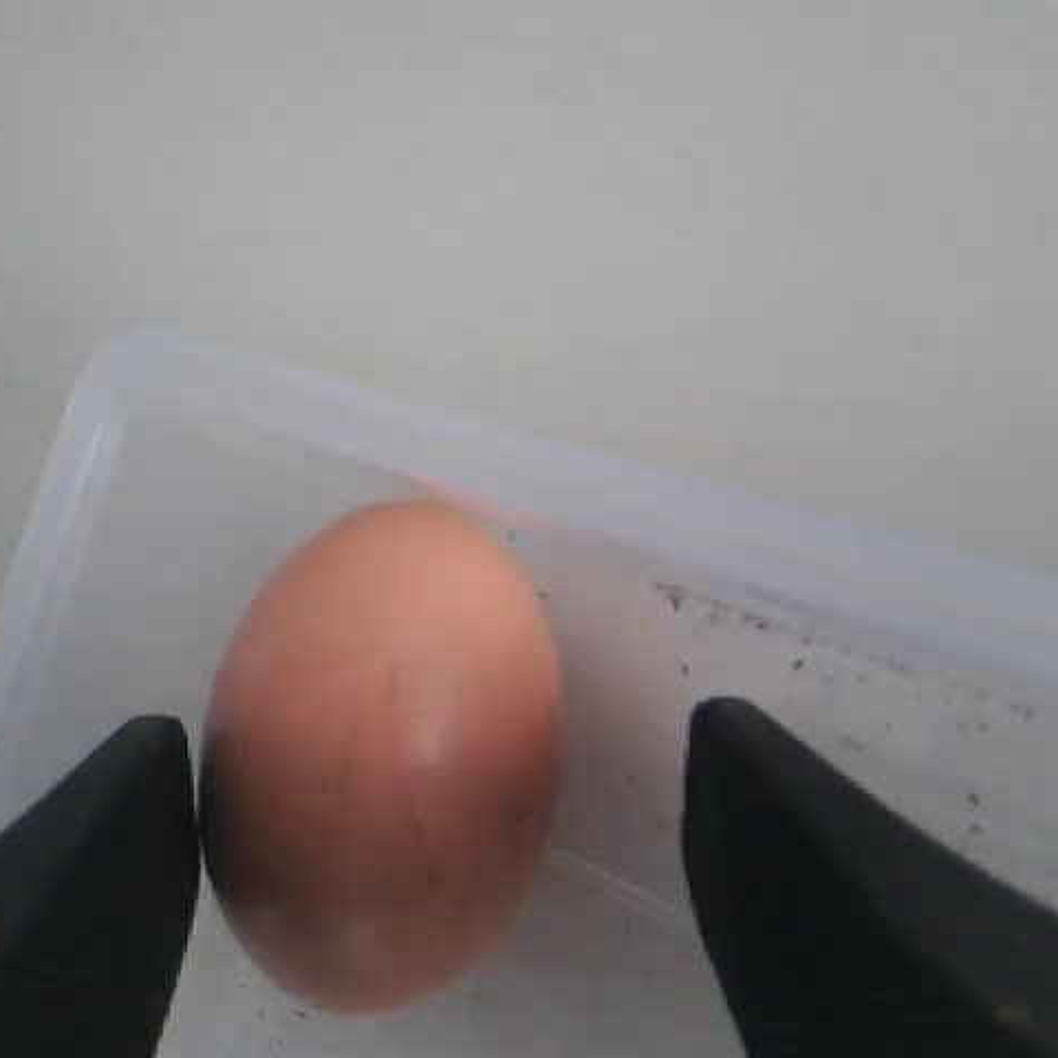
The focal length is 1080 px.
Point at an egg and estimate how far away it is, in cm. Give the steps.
Pixel: (380, 776)
Edges: (381, 505), (381, 1010)
Apparent size = 1010 - 505 = 505 px
True size ~ 5.2 cm
Distance = focal length * true size / apparent size = 1080 * 5.2 / 505 = 11.1 cm
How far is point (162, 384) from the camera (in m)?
0.194
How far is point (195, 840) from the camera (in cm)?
11.8
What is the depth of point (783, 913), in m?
0.093
